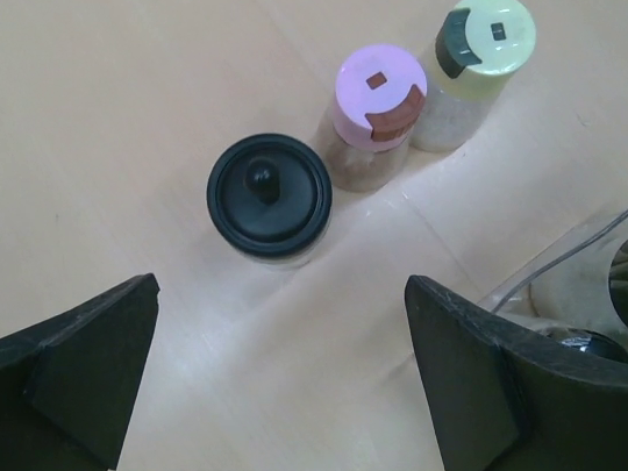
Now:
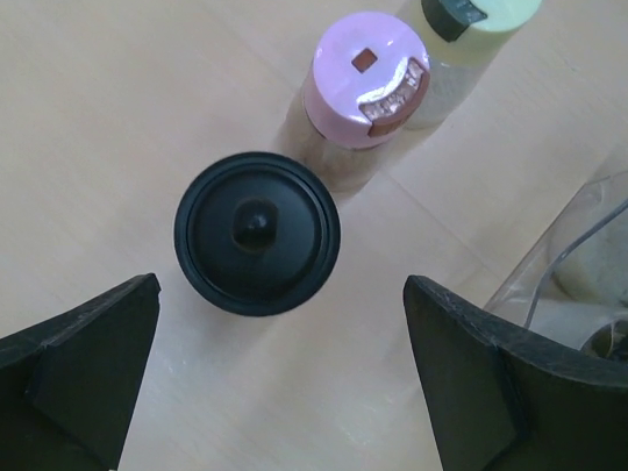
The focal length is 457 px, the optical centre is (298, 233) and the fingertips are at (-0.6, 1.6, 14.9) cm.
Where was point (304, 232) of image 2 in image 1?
[303, 194]
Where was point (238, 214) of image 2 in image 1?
[250, 168]
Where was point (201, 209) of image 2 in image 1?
[230, 171]
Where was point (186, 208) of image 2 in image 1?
[219, 168]
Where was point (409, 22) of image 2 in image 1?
[420, 58]
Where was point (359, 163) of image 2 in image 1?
[375, 169]
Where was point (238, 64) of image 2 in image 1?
[292, 74]
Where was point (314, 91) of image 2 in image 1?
[334, 99]
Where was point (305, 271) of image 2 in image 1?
[299, 223]
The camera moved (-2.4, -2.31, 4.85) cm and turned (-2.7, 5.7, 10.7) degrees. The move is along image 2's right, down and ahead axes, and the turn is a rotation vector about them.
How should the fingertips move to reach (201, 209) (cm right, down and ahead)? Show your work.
Match in image 1: (230, 171)
Lens distortion: small
Without the rotation = (230, 171) rotated by (2.7, -5.7, -10.7) degrees = (170, 166)
Shift in y = 166 - 209 = -43 px
Pixels from centre = 166 - 233 = -67 px
Depth = (focal length * move down - pixels from centre * move ahead) / shift = (457 * (-2.31) - (-67) * 4.85) / (-43) = (-1055.67 - (-324.95)) / (-43) = -730.72 / (-43) = 17.0 cm
Right of the camera = (x - centre x) * depth / focal length = (201 - 298) * 17.0 / 457 = -3.6 cm
Down from the camera = (y - centre y) * depth / focal length = (209 - 233) * 17.0 / 457 = -0.9 cm
From the fingertips = (right, down, depth) - fingertips = (-3.6, -0.9, 17.0) - (-0.6, 1.6, 14.9) = (-3.0, -2.5, 2.1) cm
Between the fingers? no
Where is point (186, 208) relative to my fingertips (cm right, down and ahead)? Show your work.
Match in image 1: (219, 168)
Lens distortion: small
Without the rotation = (219, 168) rotated by (2.7, -5.7, -10.7) degrees = (157, 165)
Shift in y = 165 - 208 = -43 px
Pixels from centre = 165 - 233 = -68 px
Depth = (focal length * move down - pixels from centre * move ahead) / shift = (457 * (-2.31) - (-68) * 4.85) / (-43) = (-1055.67 - (-329.8)) / (-43) = -725.87 / (-43) = 16.9 cm
Right of the camera = (x - centre x) * depth / focal length = (186 - 298) * 16.9 / 457 = -4.1 cm
Down from the camera = (y - centre y) * depth / focal length = (208 - 233) * 16.9 / 457 = -0.9 cm
From the fingertips = (right, down, depth) - fingertips = (-4.1, -0.9, 16.9) - (-0.6, 1.6, 14.9) = (-3.5, -2.5, 2.0) cm
Between the fingers? no
